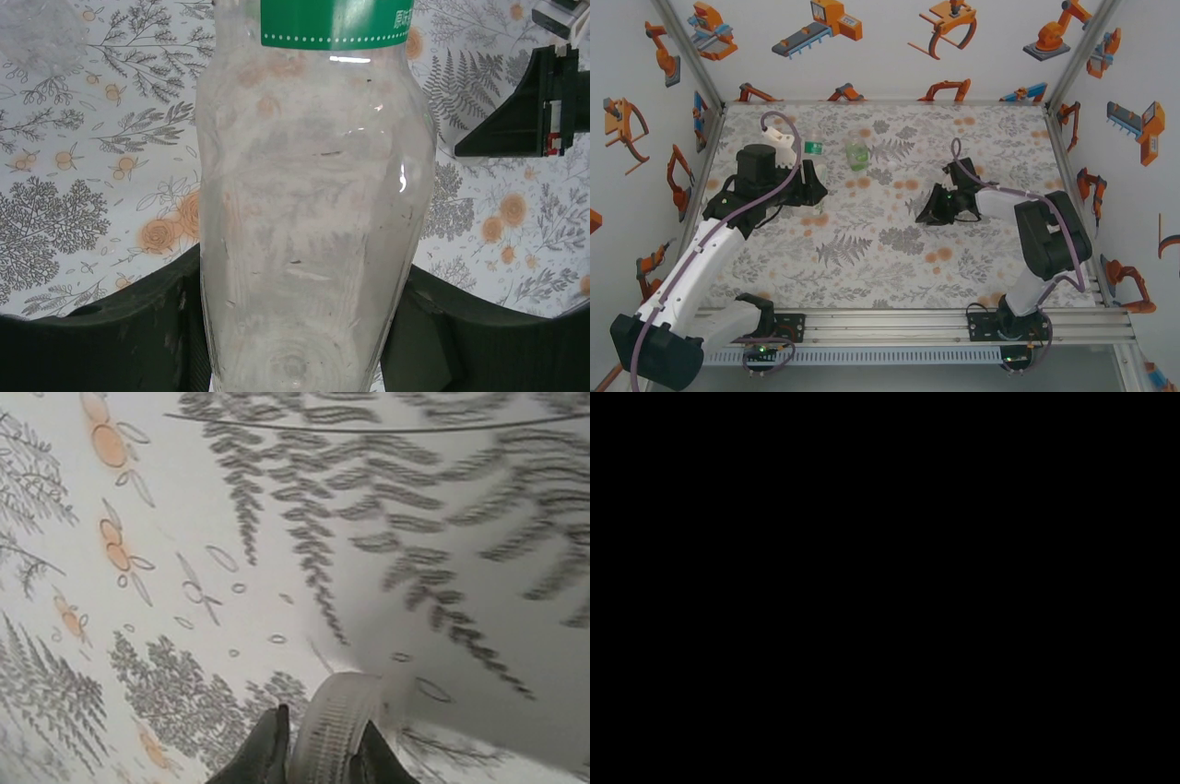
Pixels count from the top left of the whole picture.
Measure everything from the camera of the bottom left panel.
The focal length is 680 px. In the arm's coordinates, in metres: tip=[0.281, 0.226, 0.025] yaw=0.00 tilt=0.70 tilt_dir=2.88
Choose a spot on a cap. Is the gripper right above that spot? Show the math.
Cap: at (331, 745)
Where the gripper would land: (357, 694)
Error right in the image ≈ 0.012 m (measured parallel to the ground, though from here the point appears left of the landing spot)
Error up in the image ≈ 0.013 m (measured parallel to the ground, though from here the point appears below the landing spot)
Image right, in the arm's axes = (cos(yaw), sin(yaw)) = (cos(0.00), sin(0.00)) = (1.000, 0.000)
Image up, in the arm's axes = (-sin(yaw), cos(yaw)) = (0.000, 1.000)
Move = error right × image right + error up × image up = 0.012 × (1.000, 0.000) + 0.013 × (0.000, 1.000) = (0.012, 0.013) m
Target = tip + move = (0.281, 0.226) + (0.012, 0.013) = (0.293, 0.239) m
Length of the move = √(0.012² + 0.013²) = 0.018 m
Lined up (within 0.02 m)? 0.018 < 0.02, so yes
